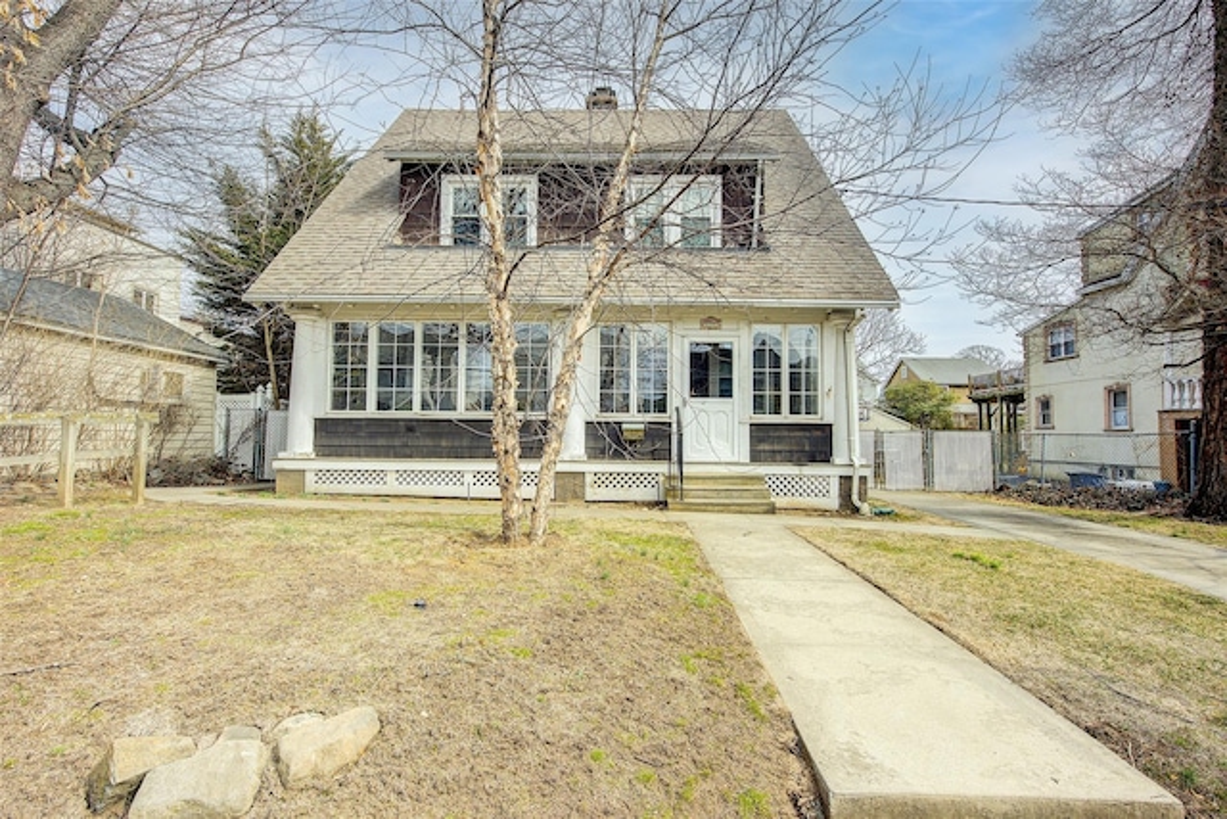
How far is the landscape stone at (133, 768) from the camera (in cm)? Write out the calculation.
Endpoints: (88, 807), (191, 737)
Physical size ~ 42.8 cm
Size in the image = sqrt((191 - 88)**2 + (807 - 737)**2) = 125 px
Focal length ~ 580 px
Distance = focal length * physical size / size in the image = 580 * 42.8 / 125 = 198.6 cm
